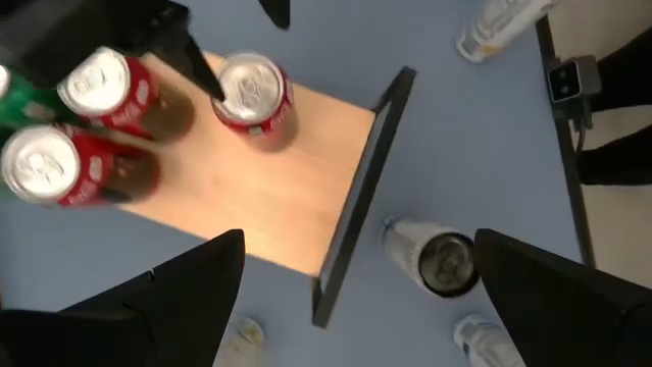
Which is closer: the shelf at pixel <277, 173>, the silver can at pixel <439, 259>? The silver can.
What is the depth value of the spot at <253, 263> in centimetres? 40.7 centimetres.
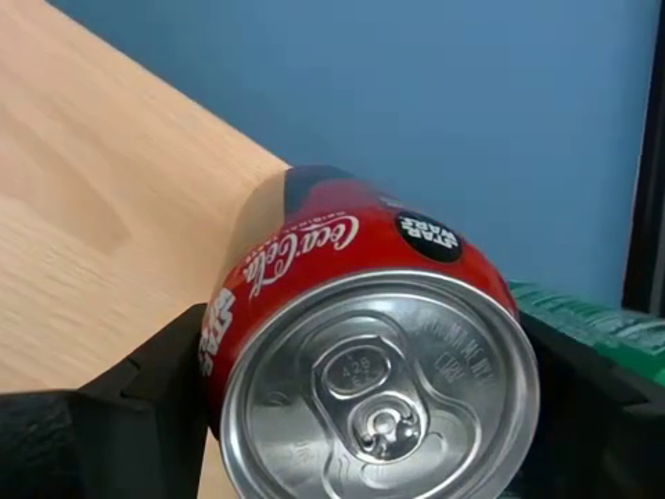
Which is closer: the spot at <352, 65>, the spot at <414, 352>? The spot at <414, 352>.
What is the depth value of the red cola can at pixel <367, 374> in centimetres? 7.7 centimetres.
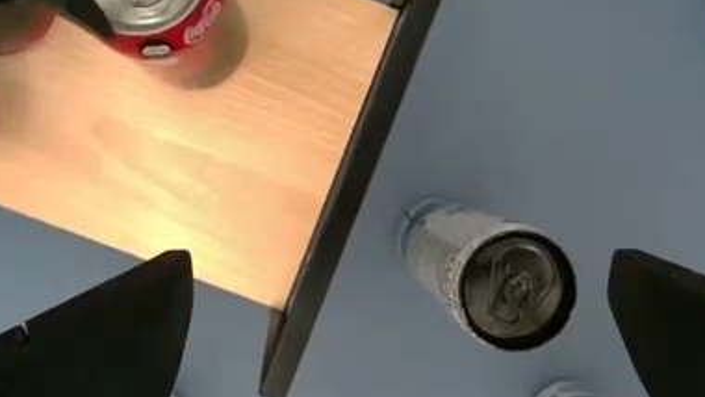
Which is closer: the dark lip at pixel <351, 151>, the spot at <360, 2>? The dark lip at pixel <351, 151>.
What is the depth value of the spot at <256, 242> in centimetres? 36.7 centimetres.
